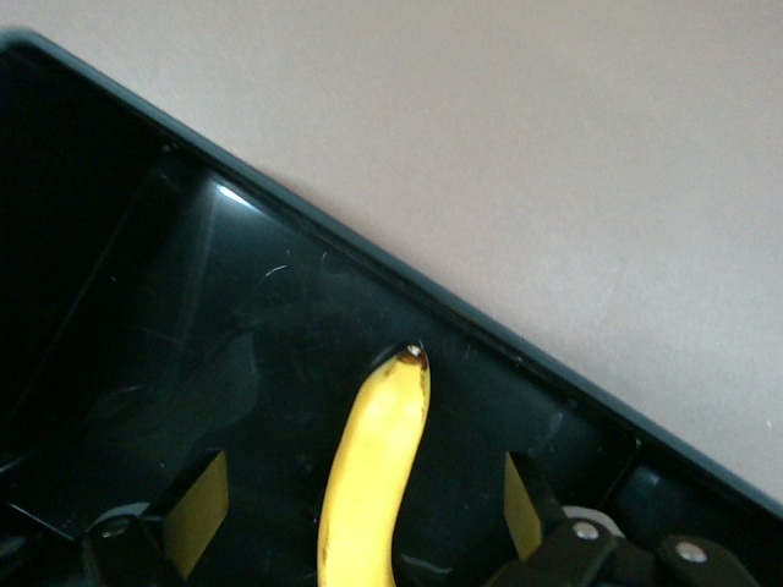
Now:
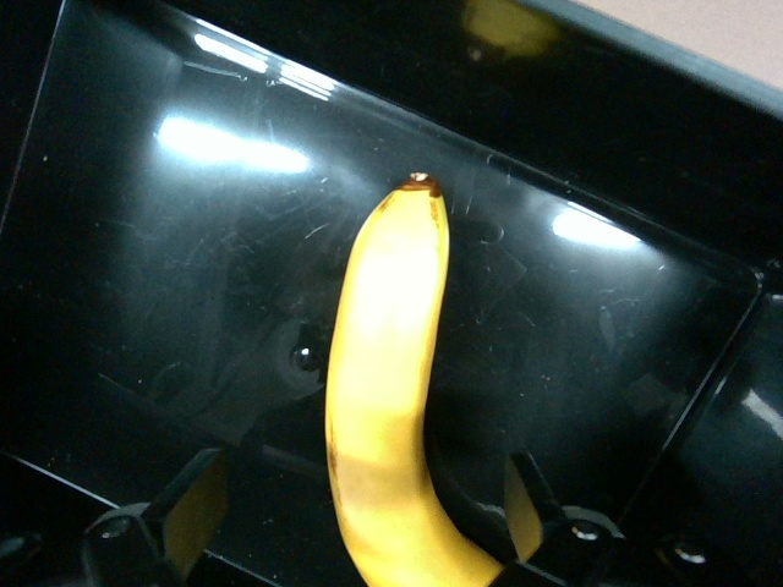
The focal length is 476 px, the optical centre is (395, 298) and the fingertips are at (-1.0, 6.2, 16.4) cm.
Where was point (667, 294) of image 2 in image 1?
[576, 445]
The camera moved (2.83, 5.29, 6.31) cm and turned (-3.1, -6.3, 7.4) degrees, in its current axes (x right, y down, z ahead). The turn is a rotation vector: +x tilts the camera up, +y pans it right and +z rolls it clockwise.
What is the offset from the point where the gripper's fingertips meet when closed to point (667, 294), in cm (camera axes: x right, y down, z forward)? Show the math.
Match in image 1: (576, 445)
Lens distortion: small
Corrected for the turn = (576, 445) rotated by (3.1, 6.3, -7.4) degrees = (652, 395)
Disparity in y = 395 - 294 = 101 px
Pixels from centre = 395 - 298 = 97 px
Depth = (focal length * move down - pixels from centre * move ahead) / disparity = (476 * 5.29 - 97 * 6.31) / 101 = (2518.04 - 612.07) / 101 = 1905.97 / 101 = 18.9 cm
Right of the camera = (x - centre x) * depth / focal length = (667 - 395) * 18.9 / 476 = 10.8 cm
Down from the camera = (y - centre y) * depth / focal length = (294 - 298) * 18.9 / 476 = -0.2 cm
Offset = (right, down, depth) - fingertips = (10.8, -0.2, 18.9) - (-1.0, 6.2, 16.4) = (11.8, -6.4, 2.5) cm
Is that point where the fingertips would close? no
